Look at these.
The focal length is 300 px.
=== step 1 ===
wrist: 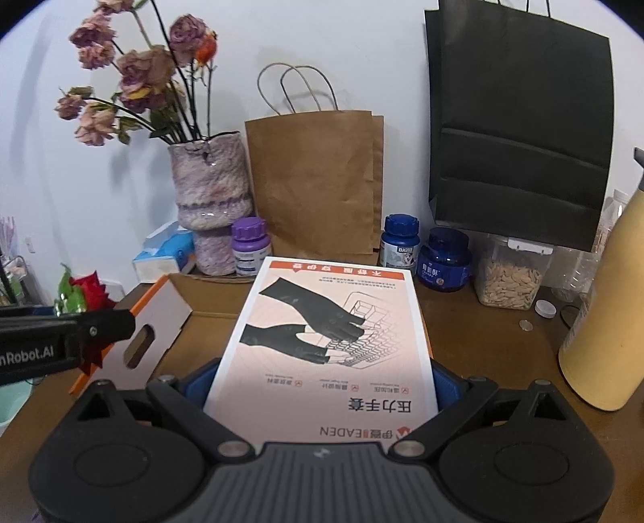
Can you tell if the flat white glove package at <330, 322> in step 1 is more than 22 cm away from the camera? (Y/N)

N

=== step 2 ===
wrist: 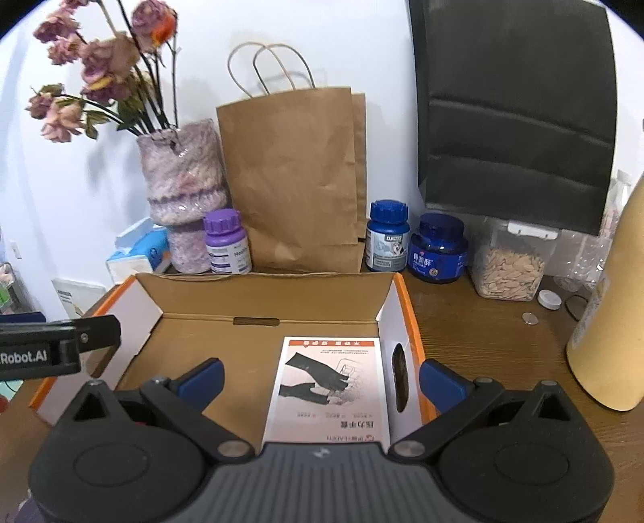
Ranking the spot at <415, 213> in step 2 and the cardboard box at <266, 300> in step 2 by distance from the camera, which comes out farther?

That would be the spot at <415, 213> in step 2.

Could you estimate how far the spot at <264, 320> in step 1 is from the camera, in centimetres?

Estimated at 13.6 cm.

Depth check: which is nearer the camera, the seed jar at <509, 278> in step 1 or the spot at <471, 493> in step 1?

The spot at <471, 493> in step 1.

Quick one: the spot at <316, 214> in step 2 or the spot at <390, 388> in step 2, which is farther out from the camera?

That would be the spot at <316, 214> in step 2.

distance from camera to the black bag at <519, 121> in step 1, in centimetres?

26.5 cm, roughly.

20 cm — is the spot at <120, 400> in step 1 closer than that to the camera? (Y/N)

Y

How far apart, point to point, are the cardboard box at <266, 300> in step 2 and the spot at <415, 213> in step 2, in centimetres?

roughly 27.0 cm

